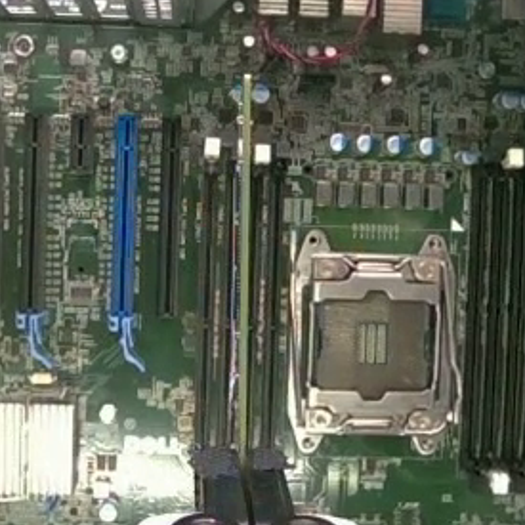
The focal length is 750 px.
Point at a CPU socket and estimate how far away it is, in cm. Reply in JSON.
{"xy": [373, 336], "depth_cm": 35.2}
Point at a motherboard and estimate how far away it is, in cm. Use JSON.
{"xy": [115, 203], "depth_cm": 34.4}
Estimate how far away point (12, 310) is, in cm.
34.9
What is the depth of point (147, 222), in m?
0.350
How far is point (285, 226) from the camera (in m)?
0.352
